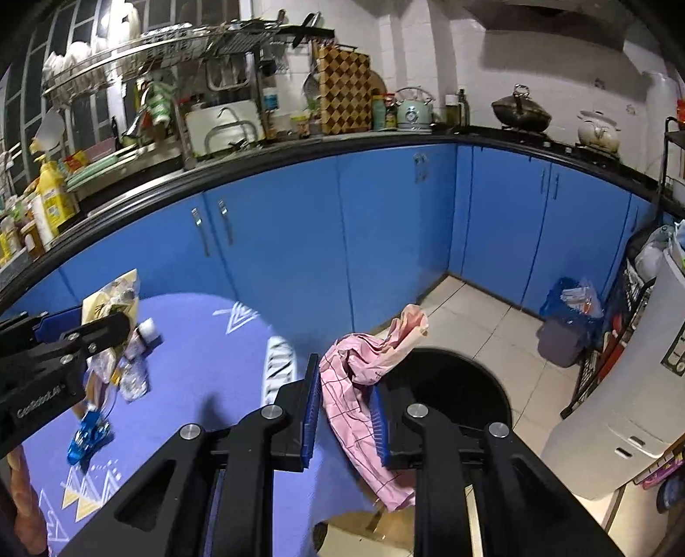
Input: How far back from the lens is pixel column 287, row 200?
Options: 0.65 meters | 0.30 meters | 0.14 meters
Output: 0.65 meters
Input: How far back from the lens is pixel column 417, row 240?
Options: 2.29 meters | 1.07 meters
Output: 1.07 meters
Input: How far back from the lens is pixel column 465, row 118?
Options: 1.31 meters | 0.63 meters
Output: 1.31 meters
